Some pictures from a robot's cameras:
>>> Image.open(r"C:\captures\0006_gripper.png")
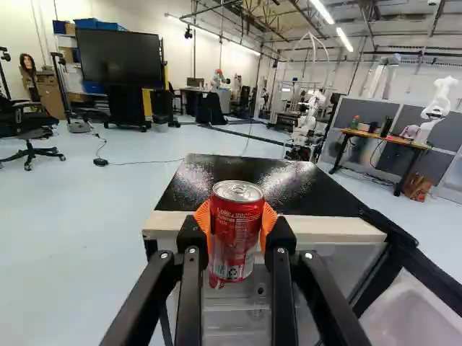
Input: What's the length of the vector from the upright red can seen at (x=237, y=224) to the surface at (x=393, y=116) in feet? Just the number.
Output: 11.9
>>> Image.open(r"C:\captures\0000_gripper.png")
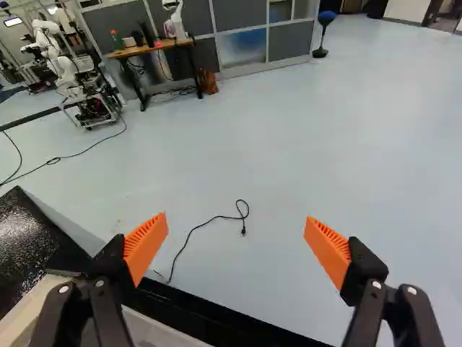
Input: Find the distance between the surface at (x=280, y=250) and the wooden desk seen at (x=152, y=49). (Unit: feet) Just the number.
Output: 8.9
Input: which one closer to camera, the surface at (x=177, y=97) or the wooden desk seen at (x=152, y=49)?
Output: wooden desk seen at (x=152, y=49)
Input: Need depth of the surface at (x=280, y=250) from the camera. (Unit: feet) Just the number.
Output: 3.5
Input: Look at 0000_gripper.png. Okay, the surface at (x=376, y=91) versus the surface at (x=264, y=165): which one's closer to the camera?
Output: surface at (x=264, y=165)
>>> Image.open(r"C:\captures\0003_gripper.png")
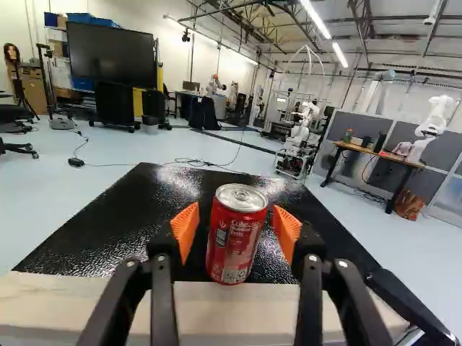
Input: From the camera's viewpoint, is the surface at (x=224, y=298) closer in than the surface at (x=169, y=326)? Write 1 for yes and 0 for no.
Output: 0
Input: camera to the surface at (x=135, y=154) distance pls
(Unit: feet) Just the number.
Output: 8.7
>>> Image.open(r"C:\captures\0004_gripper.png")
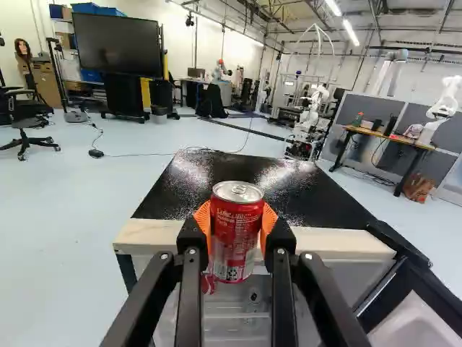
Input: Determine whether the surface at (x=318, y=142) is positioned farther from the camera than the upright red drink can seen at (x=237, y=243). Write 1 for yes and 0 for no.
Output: 1
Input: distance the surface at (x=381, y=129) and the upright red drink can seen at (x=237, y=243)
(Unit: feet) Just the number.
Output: 11.0
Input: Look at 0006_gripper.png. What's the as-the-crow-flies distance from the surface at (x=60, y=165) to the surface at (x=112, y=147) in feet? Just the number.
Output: 2.8
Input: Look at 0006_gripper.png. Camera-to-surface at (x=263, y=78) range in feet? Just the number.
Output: 24.0
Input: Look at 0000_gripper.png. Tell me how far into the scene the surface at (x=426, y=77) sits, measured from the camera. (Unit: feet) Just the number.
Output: 8.2
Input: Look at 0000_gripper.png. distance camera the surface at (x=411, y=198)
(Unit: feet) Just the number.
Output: 4.0
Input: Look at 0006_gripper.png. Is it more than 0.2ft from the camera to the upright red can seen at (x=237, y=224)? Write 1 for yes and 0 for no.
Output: 1
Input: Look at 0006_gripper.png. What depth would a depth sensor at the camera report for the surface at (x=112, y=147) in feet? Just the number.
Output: 9.3
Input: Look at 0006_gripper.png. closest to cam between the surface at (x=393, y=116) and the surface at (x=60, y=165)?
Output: surface at (x=60, y=165)
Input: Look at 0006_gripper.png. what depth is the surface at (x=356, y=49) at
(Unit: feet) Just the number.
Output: 20.8
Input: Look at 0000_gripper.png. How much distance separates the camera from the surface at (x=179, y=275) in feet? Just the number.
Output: 3.4
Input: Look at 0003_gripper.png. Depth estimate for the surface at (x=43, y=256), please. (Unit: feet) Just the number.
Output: 0.7
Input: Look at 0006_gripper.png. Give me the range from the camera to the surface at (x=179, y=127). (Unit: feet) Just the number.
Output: 15.6
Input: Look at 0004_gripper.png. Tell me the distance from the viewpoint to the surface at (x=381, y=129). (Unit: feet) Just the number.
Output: 8.4
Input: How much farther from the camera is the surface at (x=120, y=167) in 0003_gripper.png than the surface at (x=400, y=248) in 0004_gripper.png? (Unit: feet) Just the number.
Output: 6.2
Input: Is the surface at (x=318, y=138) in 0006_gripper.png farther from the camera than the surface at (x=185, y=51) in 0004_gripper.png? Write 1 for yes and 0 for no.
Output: 0
